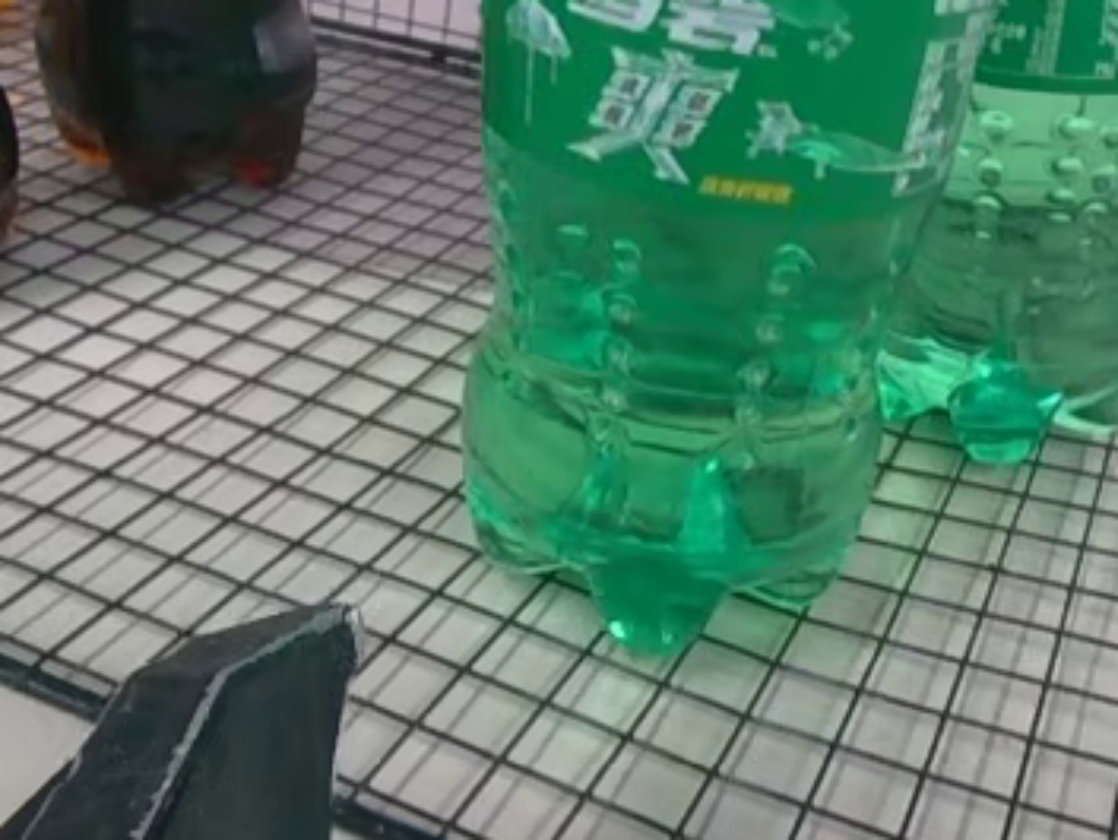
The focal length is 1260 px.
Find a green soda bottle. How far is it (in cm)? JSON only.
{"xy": [704, 163], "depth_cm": 14.6}
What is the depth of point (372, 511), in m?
0.218
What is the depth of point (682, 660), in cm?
19.7
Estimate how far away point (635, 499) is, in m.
0.181
